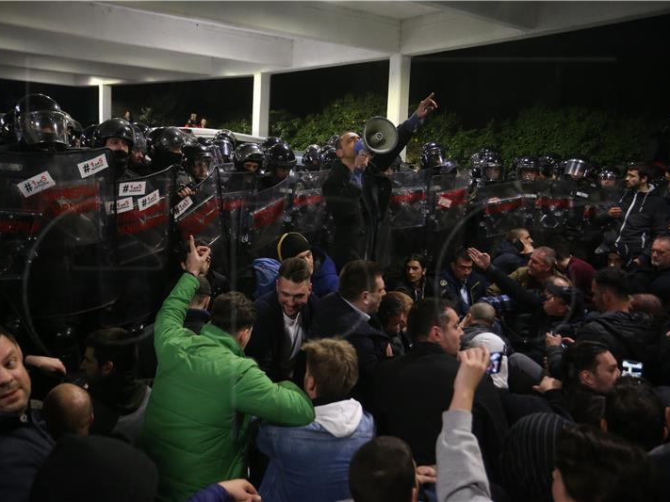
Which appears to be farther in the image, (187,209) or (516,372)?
(187,209)

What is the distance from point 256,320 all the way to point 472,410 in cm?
145

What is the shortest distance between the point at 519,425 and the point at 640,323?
186 centimetres

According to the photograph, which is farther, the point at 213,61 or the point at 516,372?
the point at 213,61

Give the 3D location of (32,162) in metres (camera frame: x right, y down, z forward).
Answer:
(-1.73, -0.51, 4.03)

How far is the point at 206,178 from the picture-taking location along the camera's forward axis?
5.03m

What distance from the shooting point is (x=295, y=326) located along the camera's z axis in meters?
4.00

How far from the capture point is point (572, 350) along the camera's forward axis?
3307 mm

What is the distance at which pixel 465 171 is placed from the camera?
26.4 feet

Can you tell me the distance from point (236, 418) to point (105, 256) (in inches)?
74.8

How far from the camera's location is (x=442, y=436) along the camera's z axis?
7.31 feet

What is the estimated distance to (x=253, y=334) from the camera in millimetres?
3867

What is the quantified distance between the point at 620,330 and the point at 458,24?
842 cm

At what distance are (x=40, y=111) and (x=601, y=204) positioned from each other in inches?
235

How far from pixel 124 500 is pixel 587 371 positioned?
82.1 inches

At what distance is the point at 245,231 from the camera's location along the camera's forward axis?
17.6 ft

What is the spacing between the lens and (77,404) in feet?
9.20

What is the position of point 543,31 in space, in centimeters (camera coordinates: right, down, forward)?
(304, -320, 1041)

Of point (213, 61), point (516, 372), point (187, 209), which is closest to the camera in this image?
point (516, 372)

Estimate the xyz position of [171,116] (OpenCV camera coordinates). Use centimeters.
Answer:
(-415, -343, 1796)

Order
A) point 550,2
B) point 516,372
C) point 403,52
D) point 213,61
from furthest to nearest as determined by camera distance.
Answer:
1. point 213,61
2. point 403,52
3. point 550,2
4. point 516,372

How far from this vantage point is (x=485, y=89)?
14.1m
